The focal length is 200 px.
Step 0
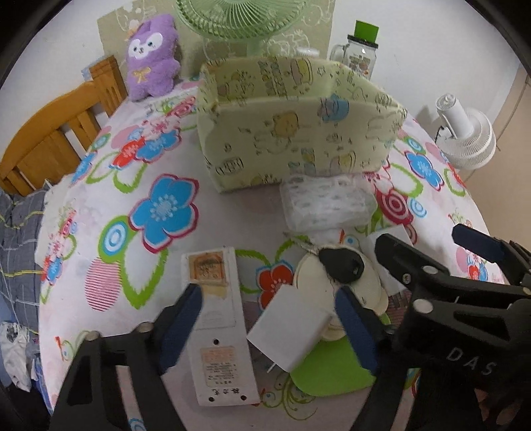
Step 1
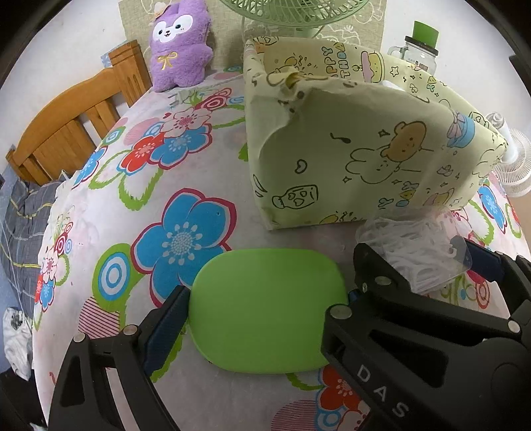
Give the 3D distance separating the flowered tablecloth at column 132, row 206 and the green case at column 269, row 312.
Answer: About 5.9 inches
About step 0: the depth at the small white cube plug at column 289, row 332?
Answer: About 4.4 inches
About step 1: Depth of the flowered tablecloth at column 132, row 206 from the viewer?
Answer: About 6.1 inches
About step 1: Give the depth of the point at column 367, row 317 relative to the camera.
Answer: About 2.4 inches
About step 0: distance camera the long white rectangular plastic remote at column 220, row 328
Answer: About 5.0 inches
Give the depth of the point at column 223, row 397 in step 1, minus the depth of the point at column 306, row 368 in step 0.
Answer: -1.5 inches
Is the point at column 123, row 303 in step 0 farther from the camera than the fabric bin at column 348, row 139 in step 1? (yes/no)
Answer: Yes
